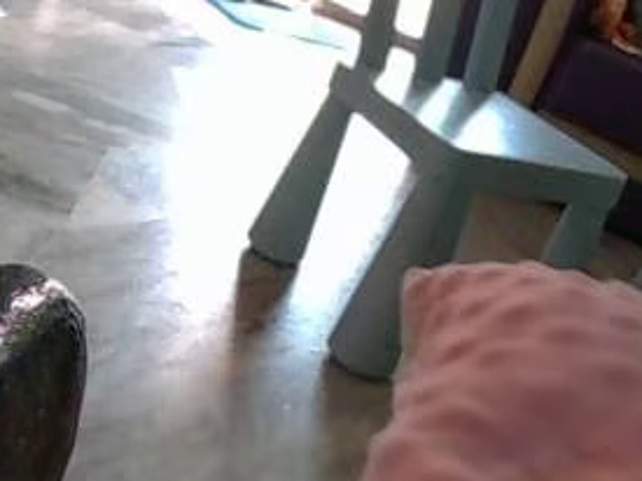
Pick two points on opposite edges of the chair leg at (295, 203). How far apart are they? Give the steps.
Actual size ≈ 23.0 cm
Opposite edges: (269, 257), (345, 105)
Apparent size = √((345 - 269)² + (257 - 105)²) = 170 px
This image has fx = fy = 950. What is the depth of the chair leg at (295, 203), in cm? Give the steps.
Depth = focal length × actual size / apparent size = 950 × 23.0 / 170 = 128.5 cm
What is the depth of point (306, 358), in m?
1.09
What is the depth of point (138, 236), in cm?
121.9
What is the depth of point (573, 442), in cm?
19.7
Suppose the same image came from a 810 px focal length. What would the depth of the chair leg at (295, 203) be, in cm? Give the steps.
Depth = focal length × actual size / apparent size = 810 × 23.0 / 170 = 109.6 cm
